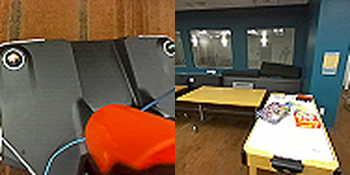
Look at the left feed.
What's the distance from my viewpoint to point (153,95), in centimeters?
57.8 centimeters

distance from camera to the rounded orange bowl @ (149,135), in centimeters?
10.8 centimeters

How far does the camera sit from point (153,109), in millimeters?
516 millimeters

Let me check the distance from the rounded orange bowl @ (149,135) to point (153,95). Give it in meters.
0.500 meters

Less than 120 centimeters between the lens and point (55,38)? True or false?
true

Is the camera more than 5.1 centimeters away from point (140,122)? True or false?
true

